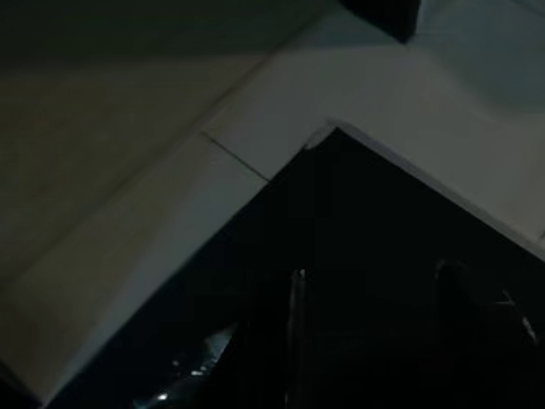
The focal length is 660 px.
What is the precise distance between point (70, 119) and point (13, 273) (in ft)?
0.845

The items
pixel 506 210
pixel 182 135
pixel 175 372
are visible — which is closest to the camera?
pixel 175 372

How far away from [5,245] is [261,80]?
444 mm

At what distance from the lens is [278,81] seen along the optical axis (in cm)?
104.6

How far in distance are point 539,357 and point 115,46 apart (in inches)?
43.33

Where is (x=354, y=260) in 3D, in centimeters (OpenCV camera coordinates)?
(10.8, 7.5, 88.1)

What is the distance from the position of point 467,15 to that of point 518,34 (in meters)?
0.090

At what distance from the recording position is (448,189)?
0.929 metres

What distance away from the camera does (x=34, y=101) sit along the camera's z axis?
3.459 feet

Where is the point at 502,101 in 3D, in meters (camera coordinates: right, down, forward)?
(0.353, -0.158, 1.002)

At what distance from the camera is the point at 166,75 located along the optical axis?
1.067m

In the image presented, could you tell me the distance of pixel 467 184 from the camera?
3.057ft

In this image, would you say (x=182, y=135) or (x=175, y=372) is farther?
(x=182, y=135)

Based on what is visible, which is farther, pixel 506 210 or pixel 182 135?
pixel 182 135

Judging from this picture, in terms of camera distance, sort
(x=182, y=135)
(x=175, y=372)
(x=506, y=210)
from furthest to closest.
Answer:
(x=182, y=135), (x=506, y=210), (x=175, y=372)

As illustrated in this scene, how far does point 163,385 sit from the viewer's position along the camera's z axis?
2.592 feet

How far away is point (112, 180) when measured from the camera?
3.188 ft

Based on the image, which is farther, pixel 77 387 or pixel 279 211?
pixel 279 211

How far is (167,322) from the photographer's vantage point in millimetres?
855

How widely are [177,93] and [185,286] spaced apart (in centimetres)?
32.9

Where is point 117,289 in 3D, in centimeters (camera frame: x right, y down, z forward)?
(-20.2, 11.2, 88.6)

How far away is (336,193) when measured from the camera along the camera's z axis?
93.4 cm

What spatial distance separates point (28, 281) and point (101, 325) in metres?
0.123
